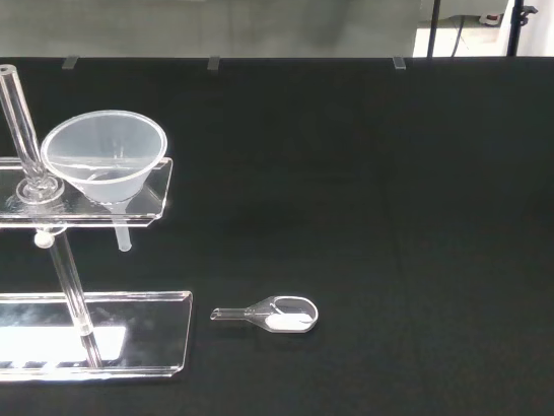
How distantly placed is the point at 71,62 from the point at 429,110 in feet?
1.89

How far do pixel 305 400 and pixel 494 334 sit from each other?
20.2 cm

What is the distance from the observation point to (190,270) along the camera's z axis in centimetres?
67.3

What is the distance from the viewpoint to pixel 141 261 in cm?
68.4

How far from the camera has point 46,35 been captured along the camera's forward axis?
1.11m

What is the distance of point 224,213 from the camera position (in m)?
0.74

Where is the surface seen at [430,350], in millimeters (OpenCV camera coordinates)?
(148, 137, 596)

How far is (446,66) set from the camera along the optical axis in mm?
1019

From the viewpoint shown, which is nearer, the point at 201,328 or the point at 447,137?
the point at 201,328

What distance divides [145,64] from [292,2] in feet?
0.92

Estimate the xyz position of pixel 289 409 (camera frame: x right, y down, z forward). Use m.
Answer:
(0.011, 0.177, 0.549)

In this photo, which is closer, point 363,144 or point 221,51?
point 363,144

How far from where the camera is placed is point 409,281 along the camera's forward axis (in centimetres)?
66.3

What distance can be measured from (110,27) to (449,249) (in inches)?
28.91

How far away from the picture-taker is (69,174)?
0.47 m

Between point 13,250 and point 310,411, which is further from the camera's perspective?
point 13,250

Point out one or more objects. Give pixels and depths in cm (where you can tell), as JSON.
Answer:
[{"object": "funnel", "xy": [104, 154], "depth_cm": 49.7}, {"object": "small clear scoop", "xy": [273, 314]}]

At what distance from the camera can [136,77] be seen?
3.230ft
